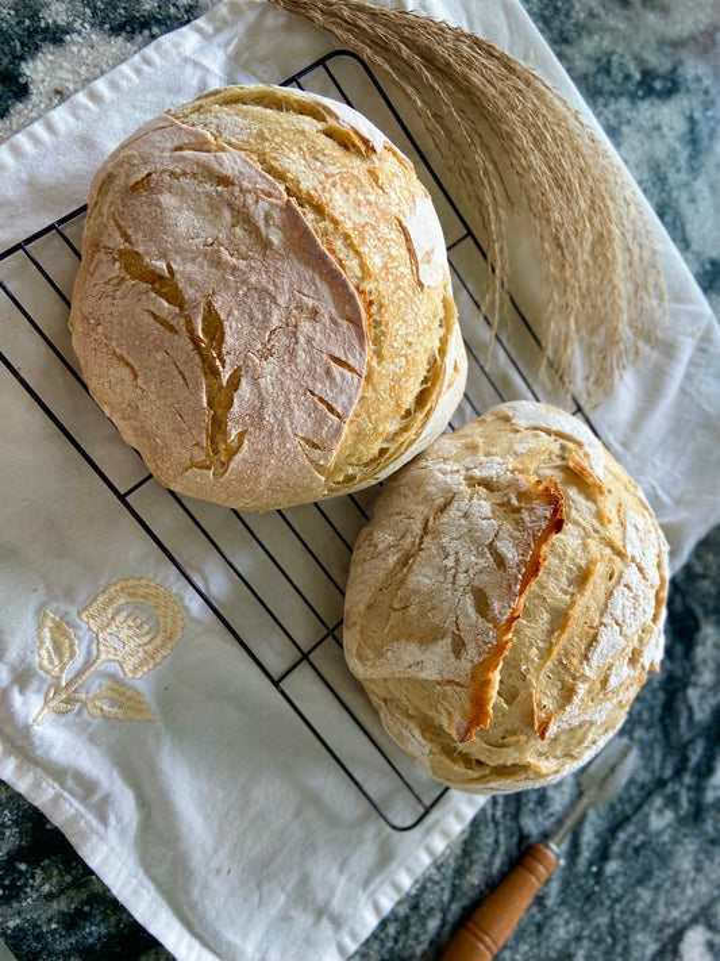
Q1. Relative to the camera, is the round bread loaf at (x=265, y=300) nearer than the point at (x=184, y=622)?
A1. yep

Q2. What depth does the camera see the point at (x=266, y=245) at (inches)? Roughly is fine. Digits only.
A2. 24

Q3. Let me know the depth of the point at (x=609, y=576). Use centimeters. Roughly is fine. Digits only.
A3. 68

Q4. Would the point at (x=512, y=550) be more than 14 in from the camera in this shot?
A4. yep

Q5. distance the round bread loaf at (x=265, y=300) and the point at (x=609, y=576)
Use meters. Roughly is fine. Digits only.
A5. 0.25

